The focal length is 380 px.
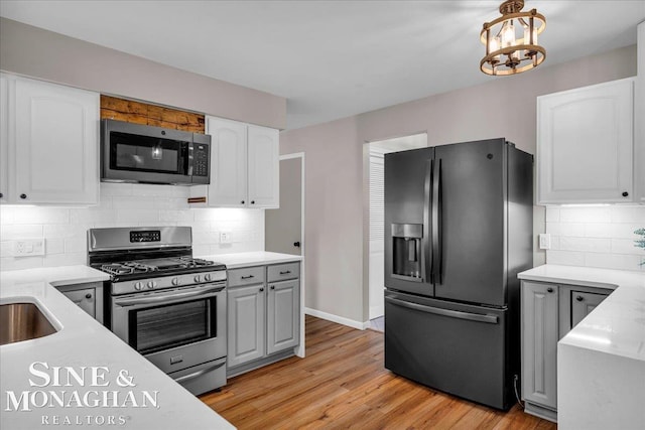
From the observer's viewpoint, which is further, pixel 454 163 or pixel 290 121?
pixel 290 121

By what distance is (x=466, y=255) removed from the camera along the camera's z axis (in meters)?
2.64

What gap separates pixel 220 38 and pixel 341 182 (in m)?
2.36

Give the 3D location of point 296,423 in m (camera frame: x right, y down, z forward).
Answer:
(-0.16, 1.32, 2.39)

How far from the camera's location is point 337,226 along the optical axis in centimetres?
461

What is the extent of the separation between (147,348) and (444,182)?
2354 millimetres

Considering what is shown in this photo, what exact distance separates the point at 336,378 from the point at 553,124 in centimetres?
251

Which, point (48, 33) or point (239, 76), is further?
point (239, 76)

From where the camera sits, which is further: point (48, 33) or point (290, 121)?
point (290, 121)

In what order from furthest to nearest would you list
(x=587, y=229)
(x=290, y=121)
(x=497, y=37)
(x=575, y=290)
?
(x=290, y=121) → (x=587, y=229) → (x=575, y=290) → (x=497, y=37)

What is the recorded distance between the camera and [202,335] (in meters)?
2.79

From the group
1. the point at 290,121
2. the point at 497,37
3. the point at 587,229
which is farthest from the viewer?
the point at 290,121

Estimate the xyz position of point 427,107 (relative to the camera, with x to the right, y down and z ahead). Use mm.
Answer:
(1047, -1072, 3756)

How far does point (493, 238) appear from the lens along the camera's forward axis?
253cm

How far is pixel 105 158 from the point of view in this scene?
2602 mm

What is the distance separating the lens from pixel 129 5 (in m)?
2.14

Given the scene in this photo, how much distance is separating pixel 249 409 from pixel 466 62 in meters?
2.99

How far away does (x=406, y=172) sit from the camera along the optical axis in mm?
2975

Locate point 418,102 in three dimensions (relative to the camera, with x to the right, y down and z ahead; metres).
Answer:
(0.98, -1.14, 3.83)

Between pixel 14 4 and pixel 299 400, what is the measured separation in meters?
3.01

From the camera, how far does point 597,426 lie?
44.4 inches

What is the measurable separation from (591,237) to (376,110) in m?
2.39

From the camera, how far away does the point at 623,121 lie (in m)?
2.38
